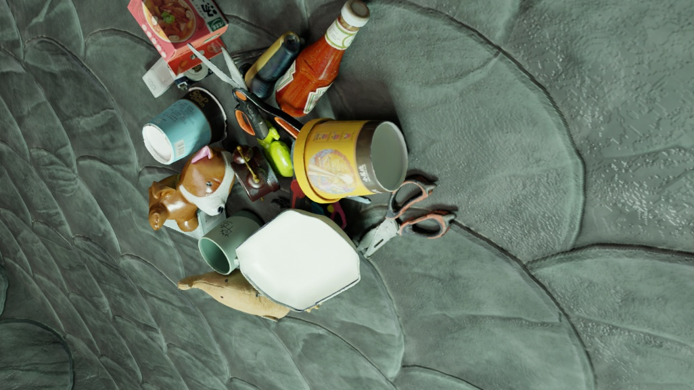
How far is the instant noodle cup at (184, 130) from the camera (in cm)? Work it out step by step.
Opposite edges: (152, 157), (220, 103)
True size ≈ 15.0 cm
Size in pixels = sqrt((220 - 152)^2 + (157 - 103)^2) = 87 px
Focal length ≈ 620 px
Depth = focal length * true size / size in pixels = 620 * 15.0 / 87 = 106.9 cm
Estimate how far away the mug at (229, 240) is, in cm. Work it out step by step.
Opposite edges: (206, 262), (261, 220)
True size ≈ 12.9 cm
Size in pixels = sqrt((261 - 206)^2 + (262 - 220)^2) = 69 px
Depth = focal length * true size / size in pixels = 620 * 12.9 / 69 = 115.9 cm
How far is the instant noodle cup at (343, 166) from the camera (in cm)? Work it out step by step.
Opposite edges: (292, 160), (408, 160)
True size ≈ 15.5 cm
Size in pixels = 408 - 292 = 116 px
Depth = focal length * true size / size in pixels = 620 * 15.5 / 116 = 82.8 cm
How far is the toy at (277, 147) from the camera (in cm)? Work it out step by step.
Opposite edges: (266, 122), (291, 177)
True size ≈ 9.7 cm
Size in pixels = sqrt((291 - 266)^2 + (177 - 122)^2) = 60 px
Depth = focal length * true size / size in pixels = 620 * 9.7 / 60 = 100.2 cm
